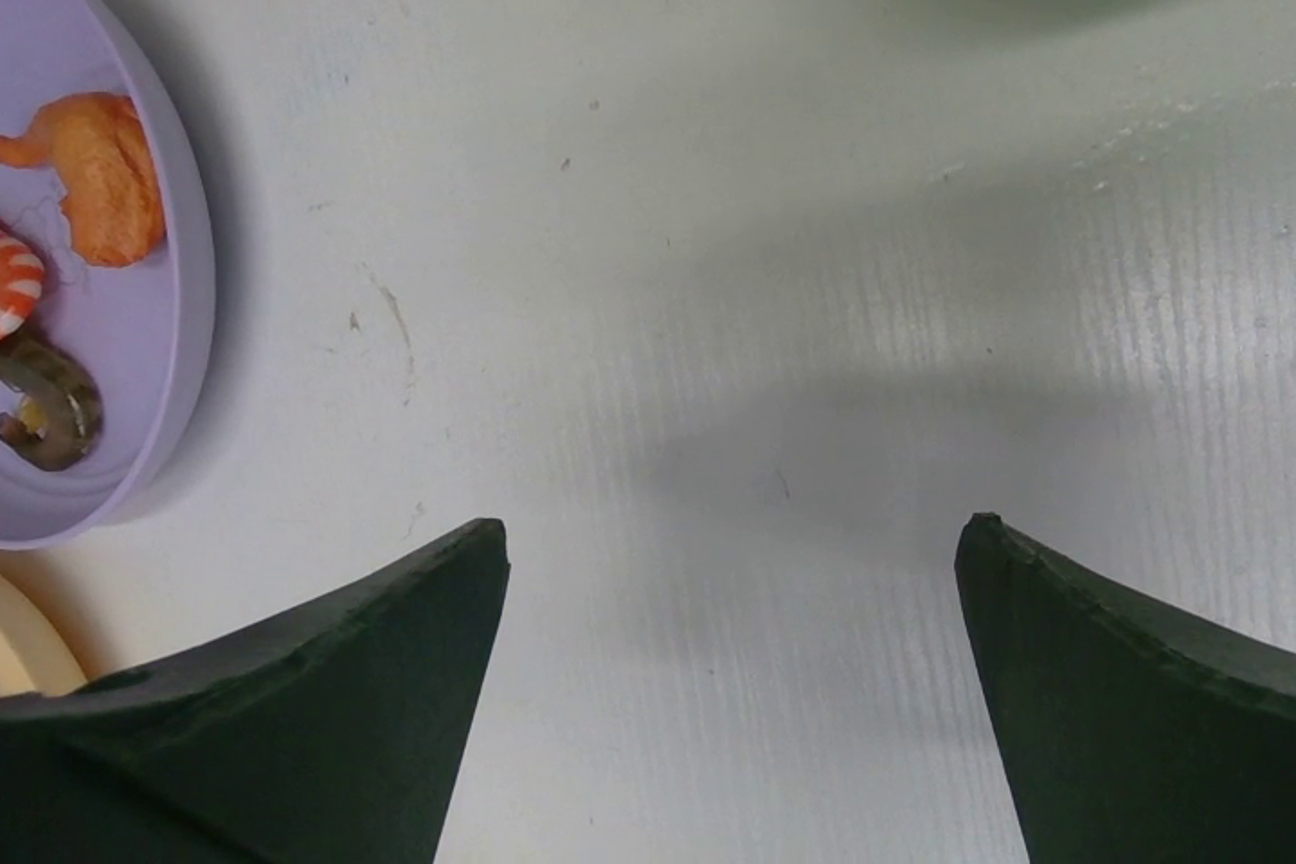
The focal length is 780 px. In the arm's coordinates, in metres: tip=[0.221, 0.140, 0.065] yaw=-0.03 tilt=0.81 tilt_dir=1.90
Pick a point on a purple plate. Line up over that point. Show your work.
Purple plate: at (125, 315)
Where the gripper would land: (803, 483)
Offset right in the image ≈ -0.235 m
Offset up in the image ≈ 0.043 m
Image right, in the arm's axes = (cos(yaw), sin(yaw)) = (cos(-0.03), sin(-0.03)) = (1.000, -0.030)
Image up, in the arm's axes = (-sin(yaw), cos(yaw)) = (0.030, 1.000)
Move = offset right · image right + offset up · image up = -0.235 · (1.000, -0.030) + 0.043 · (0.030, 1.000) = (-0.234, 0.050) m
Goal = tip + move = (0.221, 0.140) + (-0.234, 0.050) = (-0.013, 0.190) m
Length of the move = √((-0.234)² + 0.050²) = 0.239 m
Lined up before the move (within 0.02 m)? 0.239 ≥ 0.02, so no
